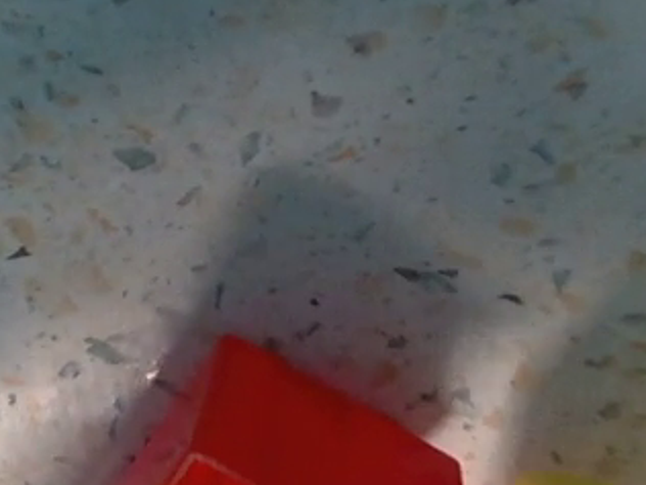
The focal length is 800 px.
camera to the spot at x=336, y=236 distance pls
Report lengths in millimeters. About 88 mm
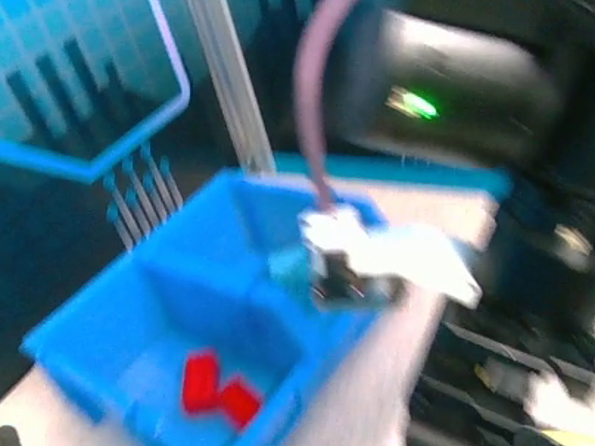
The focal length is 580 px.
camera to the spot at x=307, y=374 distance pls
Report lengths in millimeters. About 488 mm
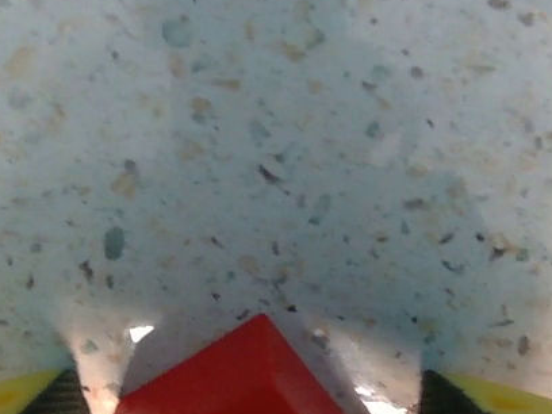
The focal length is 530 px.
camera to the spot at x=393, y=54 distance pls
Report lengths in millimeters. About 76 mm
